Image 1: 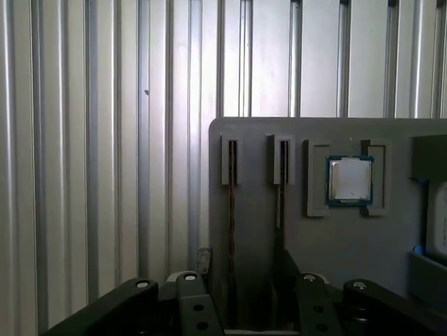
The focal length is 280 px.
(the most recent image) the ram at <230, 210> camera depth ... 21.1 cm
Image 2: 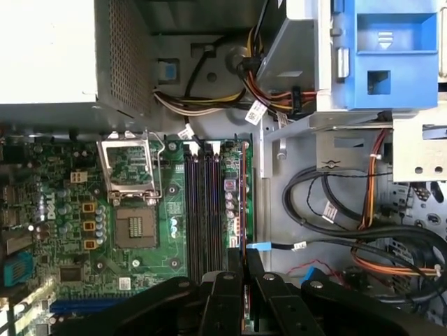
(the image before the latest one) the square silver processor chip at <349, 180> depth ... 20.3 cm
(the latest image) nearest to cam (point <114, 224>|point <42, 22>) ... Point <42, 22>
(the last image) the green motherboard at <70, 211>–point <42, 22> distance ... 19.3 cm
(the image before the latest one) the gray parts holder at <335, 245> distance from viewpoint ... 21.7 cm
